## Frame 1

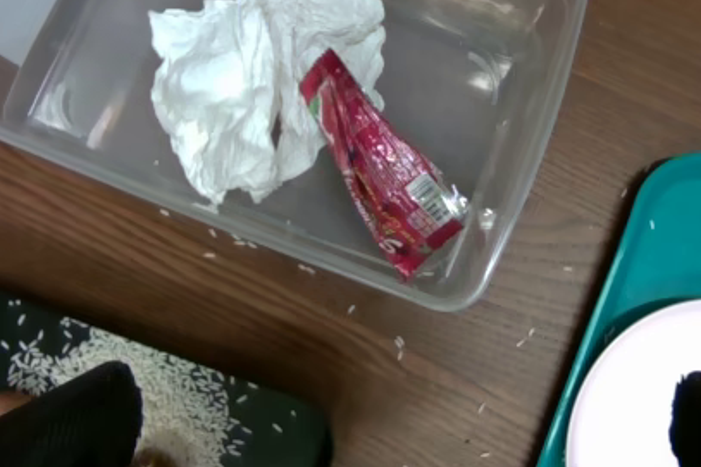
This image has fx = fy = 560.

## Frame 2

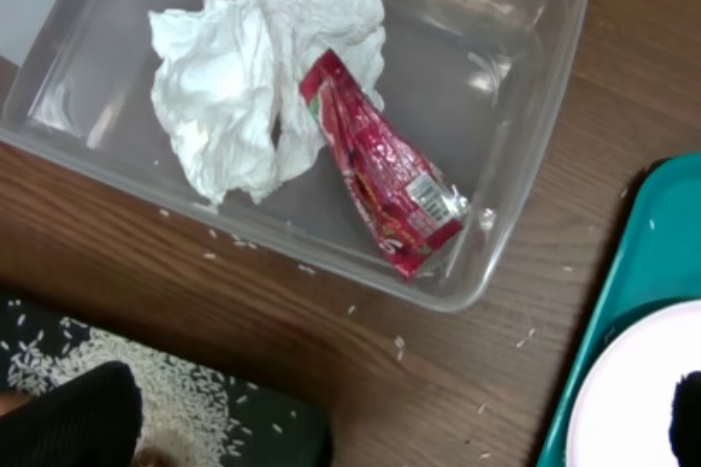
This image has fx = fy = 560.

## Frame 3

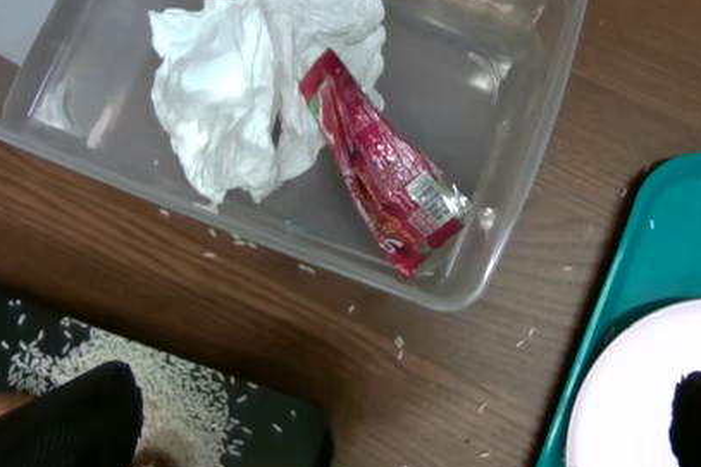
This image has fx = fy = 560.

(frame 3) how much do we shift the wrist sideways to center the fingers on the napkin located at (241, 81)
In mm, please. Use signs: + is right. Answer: -105
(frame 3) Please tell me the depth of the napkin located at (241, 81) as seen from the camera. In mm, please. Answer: 349
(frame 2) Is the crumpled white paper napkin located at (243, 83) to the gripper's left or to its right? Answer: left
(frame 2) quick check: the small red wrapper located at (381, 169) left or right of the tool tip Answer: left
